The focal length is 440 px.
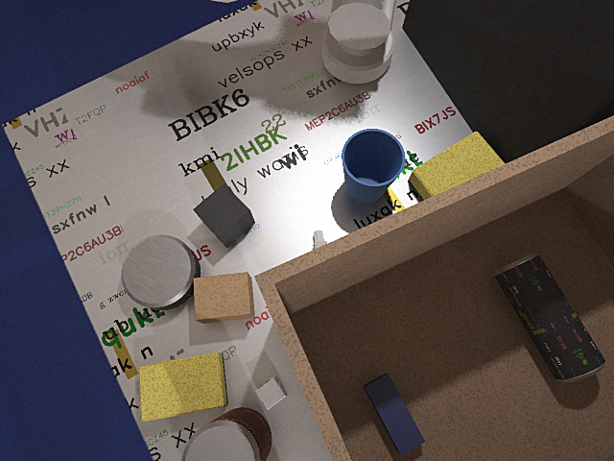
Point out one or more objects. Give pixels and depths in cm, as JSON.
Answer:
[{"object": "can", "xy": [550, 320], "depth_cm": 46.0}, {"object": "block", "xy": [224, 215], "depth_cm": 50.4}, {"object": "sponge", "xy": [182, 386], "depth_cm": 46.9}]

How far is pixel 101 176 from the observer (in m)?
0.572

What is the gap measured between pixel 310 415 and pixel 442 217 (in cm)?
27.2

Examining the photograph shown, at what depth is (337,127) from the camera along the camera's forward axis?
589 mm

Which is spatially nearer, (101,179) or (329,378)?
(329,378)

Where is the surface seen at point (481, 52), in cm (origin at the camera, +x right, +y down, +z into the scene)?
(19.9, -20.3, 50.0)

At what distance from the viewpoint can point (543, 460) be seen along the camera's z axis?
1.533ft

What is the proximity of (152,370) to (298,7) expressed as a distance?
21.07 inches

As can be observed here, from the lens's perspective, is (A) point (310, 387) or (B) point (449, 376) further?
(B) point (449, 376)

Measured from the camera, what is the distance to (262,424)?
0.443 metres

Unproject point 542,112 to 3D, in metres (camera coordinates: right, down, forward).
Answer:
(0.244, -0.122, 0.453)

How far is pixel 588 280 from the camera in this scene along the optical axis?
0.523 meters

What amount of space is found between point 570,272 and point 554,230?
0.173ft

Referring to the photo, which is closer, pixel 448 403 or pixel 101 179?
pixel 448 403

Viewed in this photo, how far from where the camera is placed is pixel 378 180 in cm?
56.2

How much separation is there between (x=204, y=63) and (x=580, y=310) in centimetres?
58.1

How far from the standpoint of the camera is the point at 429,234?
0.414 metres

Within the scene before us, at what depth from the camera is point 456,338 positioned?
0.505 m
